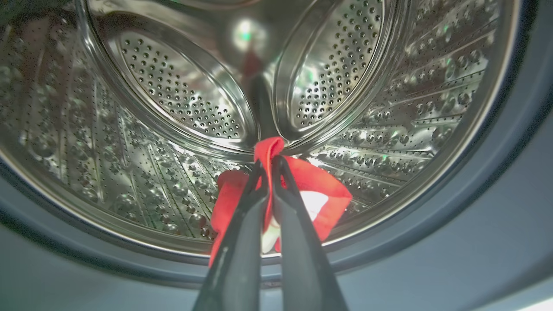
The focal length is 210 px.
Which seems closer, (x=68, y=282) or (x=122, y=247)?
(x=68, y=282)

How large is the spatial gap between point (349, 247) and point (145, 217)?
21.3 centimetres

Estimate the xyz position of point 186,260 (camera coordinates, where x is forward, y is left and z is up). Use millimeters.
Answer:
(214, 92, -114)

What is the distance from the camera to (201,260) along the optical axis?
0.723 feet

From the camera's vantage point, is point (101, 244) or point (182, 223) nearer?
point (101, 244)

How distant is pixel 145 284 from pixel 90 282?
4.2 centimetres

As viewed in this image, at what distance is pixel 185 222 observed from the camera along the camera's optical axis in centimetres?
24.8

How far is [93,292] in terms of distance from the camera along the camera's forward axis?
0.14 meters

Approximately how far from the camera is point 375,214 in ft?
0.69

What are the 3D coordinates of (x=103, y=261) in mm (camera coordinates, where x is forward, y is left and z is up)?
(163, 140, -91)

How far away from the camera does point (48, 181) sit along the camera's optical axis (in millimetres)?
149

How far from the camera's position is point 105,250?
0.17 m

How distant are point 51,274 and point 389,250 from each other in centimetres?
25.2

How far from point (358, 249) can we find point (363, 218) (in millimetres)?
32

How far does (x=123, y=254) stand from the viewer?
18.0 centimetres

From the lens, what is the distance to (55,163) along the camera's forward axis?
0.522ft

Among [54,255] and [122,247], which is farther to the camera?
[122,247]
